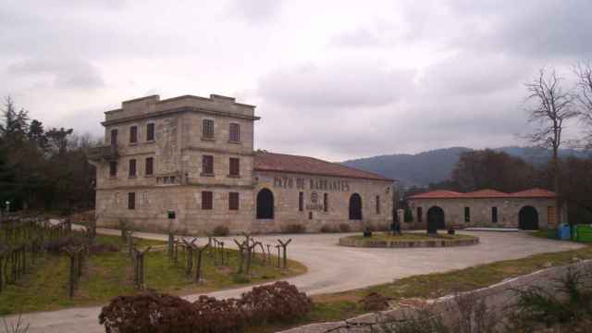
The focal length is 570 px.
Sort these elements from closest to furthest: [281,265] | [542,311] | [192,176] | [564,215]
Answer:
[542,311], [281,265], [192,176], [564,215]

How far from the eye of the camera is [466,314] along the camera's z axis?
7801 millimetres

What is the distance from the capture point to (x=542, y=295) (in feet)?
37.7

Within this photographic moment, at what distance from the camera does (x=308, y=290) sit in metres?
14.2

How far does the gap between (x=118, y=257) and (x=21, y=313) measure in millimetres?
9725

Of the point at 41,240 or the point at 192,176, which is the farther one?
the point at 192,176

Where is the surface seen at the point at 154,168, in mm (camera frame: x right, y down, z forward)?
(-9486, 154, 37906)

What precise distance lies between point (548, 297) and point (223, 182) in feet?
94.7

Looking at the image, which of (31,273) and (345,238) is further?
(345,238)

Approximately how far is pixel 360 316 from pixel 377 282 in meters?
6.53

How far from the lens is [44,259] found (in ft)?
62.4

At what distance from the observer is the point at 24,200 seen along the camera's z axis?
4766 cm

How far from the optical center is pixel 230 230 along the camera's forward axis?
3750 cm

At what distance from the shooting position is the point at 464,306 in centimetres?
789

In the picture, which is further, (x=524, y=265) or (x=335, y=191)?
(x=335, y=191)

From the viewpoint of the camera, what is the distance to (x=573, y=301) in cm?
1048

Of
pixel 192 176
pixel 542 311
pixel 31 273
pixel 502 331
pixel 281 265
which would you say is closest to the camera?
pixel 502 331

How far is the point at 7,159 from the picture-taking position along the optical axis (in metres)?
46.6

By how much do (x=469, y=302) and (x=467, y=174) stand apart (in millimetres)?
74809

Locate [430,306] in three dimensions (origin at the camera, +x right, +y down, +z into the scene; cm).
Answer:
(230, 239, 970)

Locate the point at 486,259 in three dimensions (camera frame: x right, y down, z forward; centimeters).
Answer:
(755, 369, 2253)

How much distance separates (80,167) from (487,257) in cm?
4481

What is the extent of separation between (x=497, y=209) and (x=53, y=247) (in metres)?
39.8
